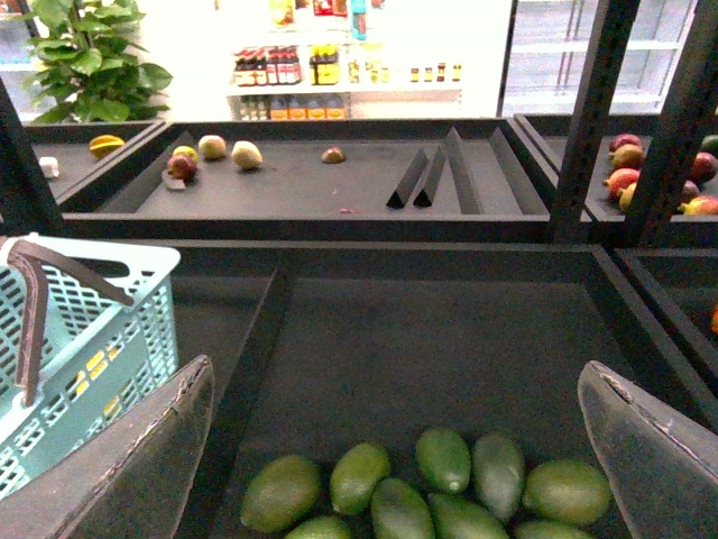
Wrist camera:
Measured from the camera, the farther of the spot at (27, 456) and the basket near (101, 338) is the basket near (101, 338).
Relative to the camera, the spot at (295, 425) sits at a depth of 58.4 cm.
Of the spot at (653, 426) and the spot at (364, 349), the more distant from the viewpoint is the spot at (364, 349).
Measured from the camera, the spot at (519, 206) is 109.7 cm away.
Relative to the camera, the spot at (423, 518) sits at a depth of 42.8 cm.
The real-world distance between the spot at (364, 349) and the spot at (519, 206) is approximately 62.2 cm.
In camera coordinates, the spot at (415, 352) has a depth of 69.5 cm.
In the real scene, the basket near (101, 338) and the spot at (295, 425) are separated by 26.8 cm, point to point.
